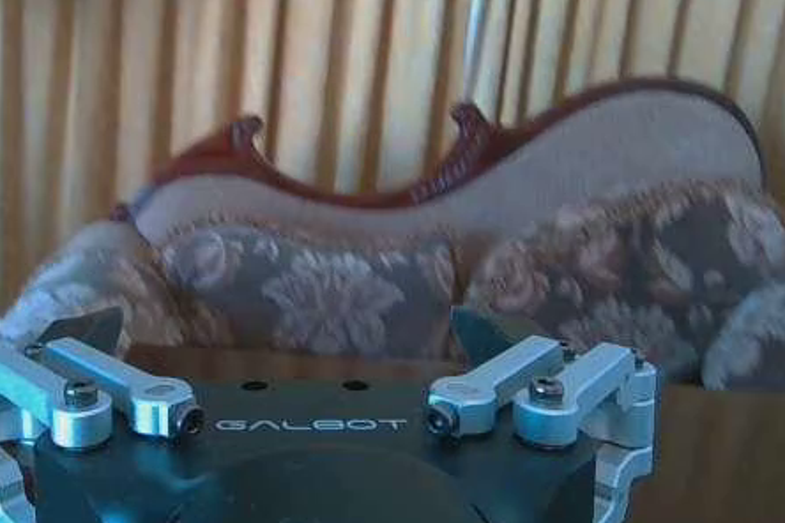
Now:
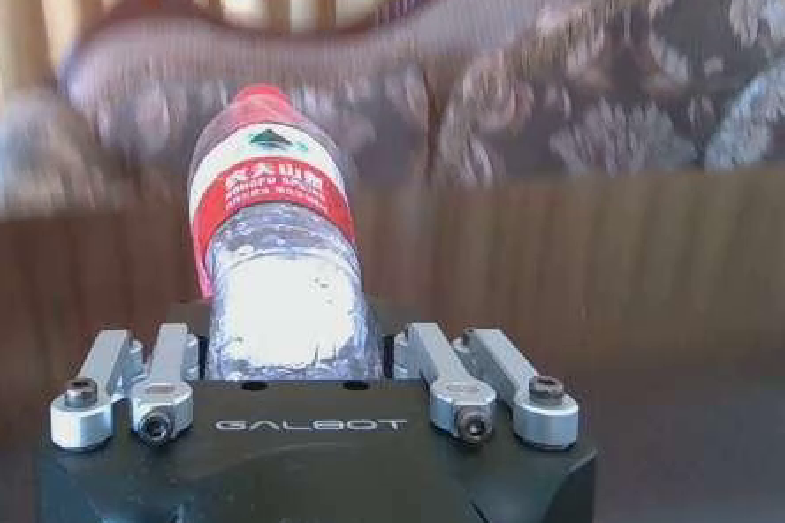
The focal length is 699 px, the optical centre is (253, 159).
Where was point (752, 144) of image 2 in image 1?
[744, 356]
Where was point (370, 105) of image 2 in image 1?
[402, 272]
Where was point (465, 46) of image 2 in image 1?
[491, 230]
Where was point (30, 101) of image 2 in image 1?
[106, 230]
